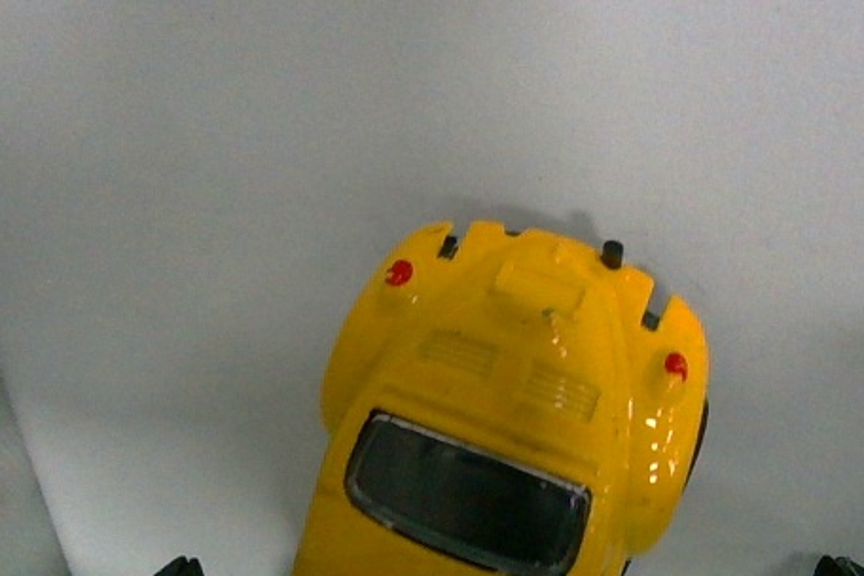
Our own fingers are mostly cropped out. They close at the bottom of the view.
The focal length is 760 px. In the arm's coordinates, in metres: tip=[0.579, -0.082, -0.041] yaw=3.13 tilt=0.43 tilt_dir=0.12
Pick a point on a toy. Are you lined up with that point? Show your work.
Toy: at (489, 523)
Where the gripper would land: (495, 562)
Gap right in the image ≈ 0.003 m
Gap up in the image ≈ 0.021 m
Image right, in the arm's axes = (cos(yaw), sin(yaw)) = (cos(3.13), sin(3.13)) = (-1.000, 0.012)
Image up, in the arm's axes = (-sin(yaw), cos(yaw)) = (-0.012, -1.000)
Move = gap right · image right + gap up · image up = 0.003 · (-1.000, 0.012) + 0.021 · (-0.012, -1.000) = (-0.003, -0.021) m
New position = tip + move = (0.579, -0.082) + (-0.003, -0.021) = (0.576, -0.103) m
Distance to move = √((-0.003)² + (-0.021)²) = 0.021 m
Lined up (within 0.02 m)? 0.021 ≥ 0.02, so no
